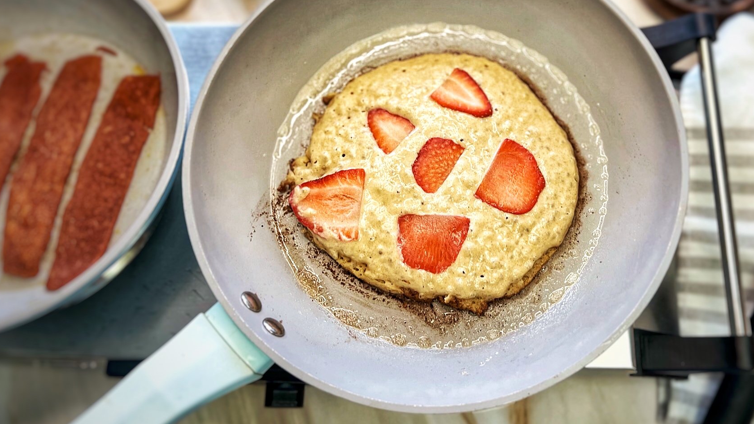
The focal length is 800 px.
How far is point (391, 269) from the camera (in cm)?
34.6
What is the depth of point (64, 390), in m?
0.402
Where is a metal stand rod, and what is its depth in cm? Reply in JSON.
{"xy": [723, 194], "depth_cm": 34.2}
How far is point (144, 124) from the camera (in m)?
0.379
